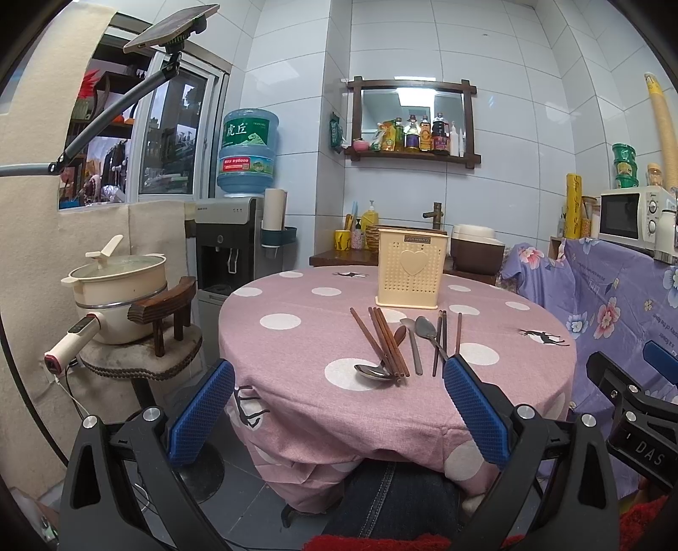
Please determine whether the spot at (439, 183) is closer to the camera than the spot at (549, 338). Nope
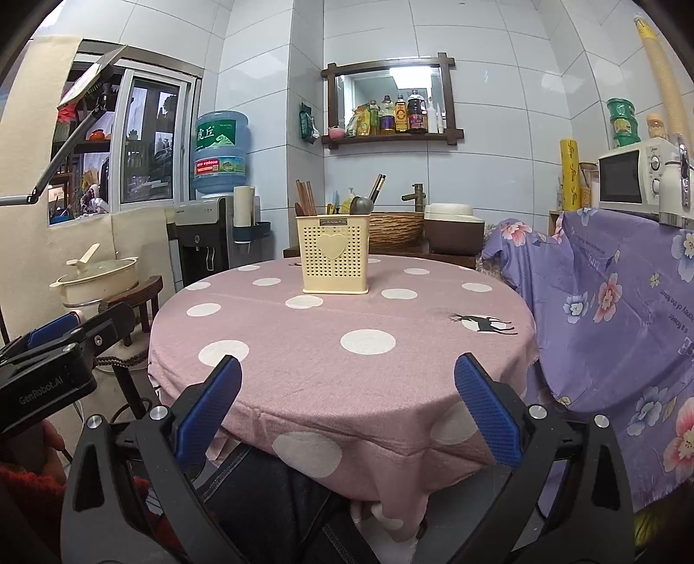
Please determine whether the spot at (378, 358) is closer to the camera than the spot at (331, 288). Yep
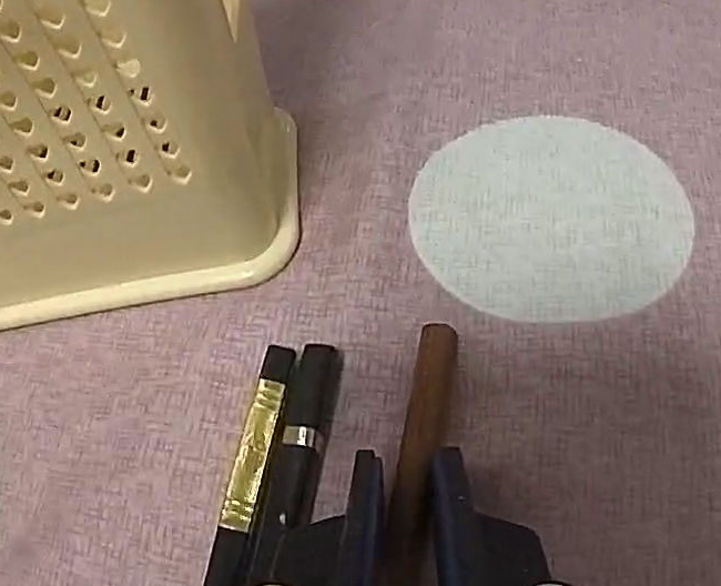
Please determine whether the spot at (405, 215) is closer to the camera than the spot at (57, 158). Nope
